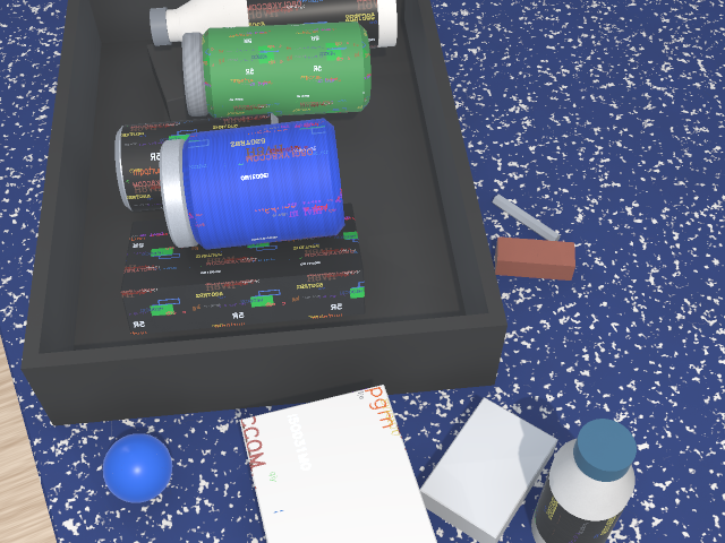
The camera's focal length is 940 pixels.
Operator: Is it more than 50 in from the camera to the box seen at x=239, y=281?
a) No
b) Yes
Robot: a
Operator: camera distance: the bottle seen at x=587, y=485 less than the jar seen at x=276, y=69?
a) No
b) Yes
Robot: b
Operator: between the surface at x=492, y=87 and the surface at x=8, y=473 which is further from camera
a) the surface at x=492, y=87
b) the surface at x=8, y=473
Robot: b
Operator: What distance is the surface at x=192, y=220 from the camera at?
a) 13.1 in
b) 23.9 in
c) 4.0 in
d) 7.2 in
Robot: b
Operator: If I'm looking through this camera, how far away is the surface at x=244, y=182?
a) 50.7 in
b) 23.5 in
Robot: b
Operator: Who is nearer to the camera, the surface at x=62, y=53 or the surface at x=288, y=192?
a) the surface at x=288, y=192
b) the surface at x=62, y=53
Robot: a
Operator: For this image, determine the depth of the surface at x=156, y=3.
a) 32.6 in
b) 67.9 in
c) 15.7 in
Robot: a
